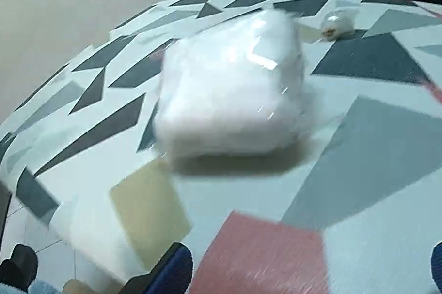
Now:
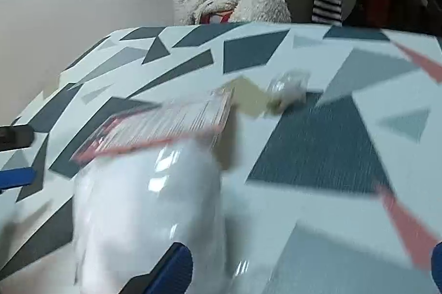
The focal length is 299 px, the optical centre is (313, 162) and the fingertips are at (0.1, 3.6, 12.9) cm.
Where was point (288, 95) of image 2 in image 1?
[340, 26]
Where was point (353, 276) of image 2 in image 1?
[409, 126]
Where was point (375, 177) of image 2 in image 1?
[418, 75]
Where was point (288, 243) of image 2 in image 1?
[352, 106]
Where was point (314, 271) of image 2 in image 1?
[377, 122]
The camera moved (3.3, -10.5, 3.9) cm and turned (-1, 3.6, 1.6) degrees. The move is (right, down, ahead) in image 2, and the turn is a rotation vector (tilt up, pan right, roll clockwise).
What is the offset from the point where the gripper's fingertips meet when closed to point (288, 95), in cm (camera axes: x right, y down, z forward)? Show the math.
Match in image 1: (340, 26)
Lens distortion: too large to triangulate
Estimated depth ≈ 29.8 cm
Right of the camera ≈ -2.5 cm
Down from the camera ≈ -6.9 cm
From the fingertips = (right, down, depth) - fingertips = (-2.5, -6.9, 29.8) - (0.1, 3.6, 12.9) = (-2.6, -10.5, 16.9) cm
Would closing now pinch that exact spot? no
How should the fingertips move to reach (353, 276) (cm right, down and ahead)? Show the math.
Match in image 1: (409, 126)
Lens distortion: small
With the camera's turn undone = (409, 126) rotated by (1, -3.6, -1.6) degrees = (388, 119)
Shift in y = 119 - 276 = -157 px
Pixels from centre = 119 - 162 = -43 px
Depth = (focal length · move down - pixels from centre · move ahead) / shift = (299 · (-10.5) - (-43) · 3.9) / (-157) = (-3139.5 - (-167.7)) / (-157) = -2971.8 / (-157) = 18.9 cm
Right of the camera ≈ 2.7 cm
Down from the camera ≈ 7.7 cm
From the fingertips = (right, down, depth) - fingertips = (2.7, 7.7, 18.9) - (0.1, 3.6, 12.9) = (2.6, 4.1, 6.0) cm
Would closing now pinch that exact spot? no
